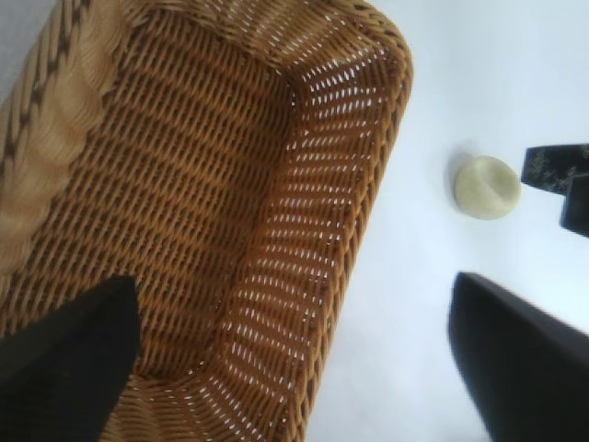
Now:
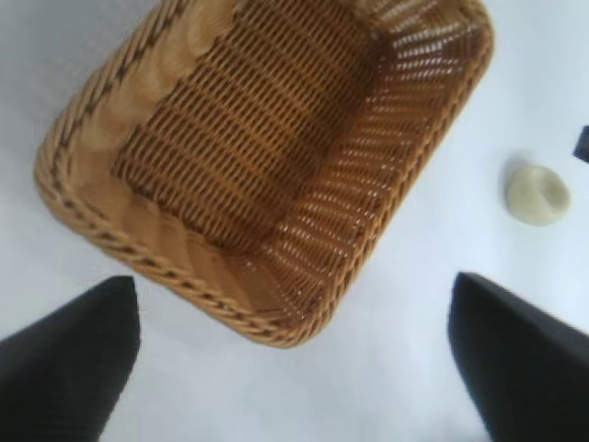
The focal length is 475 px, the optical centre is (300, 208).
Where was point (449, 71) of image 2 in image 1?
[369, 102]
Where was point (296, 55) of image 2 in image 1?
[193, 123]
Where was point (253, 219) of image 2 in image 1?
[189, 330]
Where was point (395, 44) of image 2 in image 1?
[304, 78]
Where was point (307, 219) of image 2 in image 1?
[251, 312]
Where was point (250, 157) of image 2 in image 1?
[167, 260]
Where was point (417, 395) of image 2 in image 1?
[412, 429]
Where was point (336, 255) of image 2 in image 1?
[292, 358]
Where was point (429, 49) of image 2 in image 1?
[342, 78]
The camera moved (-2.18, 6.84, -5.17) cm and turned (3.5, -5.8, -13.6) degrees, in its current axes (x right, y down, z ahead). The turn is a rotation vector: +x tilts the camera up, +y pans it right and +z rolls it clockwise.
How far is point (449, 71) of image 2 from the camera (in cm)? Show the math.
Match in image 1: (369, 102)
Lens distortion: small
With the camera's turn undone = (369, 102) rotated by (-3.5, 5.8, 13.6) degrees = (438, 155)
Disparity in y = 155 - 71 = 84 px
Pixels from centre = 155 - 208 = -53 px
Depth = (focal length * move down - pixels from centre * move ahead) / disparity = (475 * 6.84 - (-53) * (-5.17)) / 84 = (3249 - 274.01) / 84 = 2974.99 / 84 = 35.4 cm
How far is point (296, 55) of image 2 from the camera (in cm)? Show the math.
Match in image 1: (193, 123)
Lens distortion: small
With the camera's turn undone = (193, 123) rotated by (-3.5, 5.8, 13.6) degrees = (262, 137)
Disparity in y = 137 - 55 = 82 px
Pixels from centre = 137 - 208 = -71 px
Depth = (focal length * move down - pixels from centre * move ahead) / disparity = (475 * 6.84 - (-71) * (-5.17)) / 82 = (3249 - 367.07) / 82 = 2881.93 / 82 = 35.1 cm
